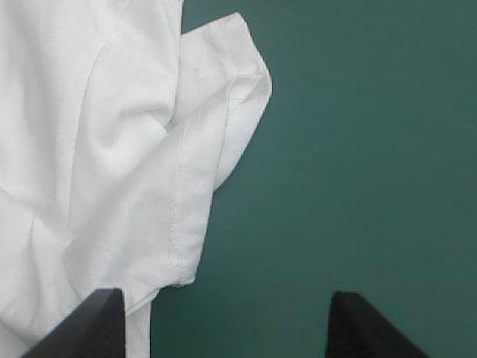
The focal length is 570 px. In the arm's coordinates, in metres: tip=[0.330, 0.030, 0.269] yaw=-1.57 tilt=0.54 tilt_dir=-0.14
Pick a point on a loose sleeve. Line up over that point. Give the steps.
Loose sleeve: at (210, 105)
Spot straight below the gripper: (191, 300)
Offset right in the image ≈ 0.006 m
Offset up in the image ≈ 0.101 m
Image right, in the arm's axes = (cos(yaw), sin(yaw)) = (cos(-1.57), sin(-1.57)) = (0.001, -1.000)
Image up, in the arm's axes = (-sin(yaw), cos(yaw)) = (1.000, 0.001)
Move = offset right × image right + offset up × image up = 0.006 × (0.001, -1.000) + 0.101 × (1.000, 0.001) = (0.101, -0.006) m
Target = tip + move = (0.330, 0.030) + (0.101, -0.006) = (0.431, 0.024) m
Distance to move = √(0.101² + (-0.006)²) = 0.101 m
Lined up to begin with (within 0.02 m)? 0.101 ≥ 0.02, so no
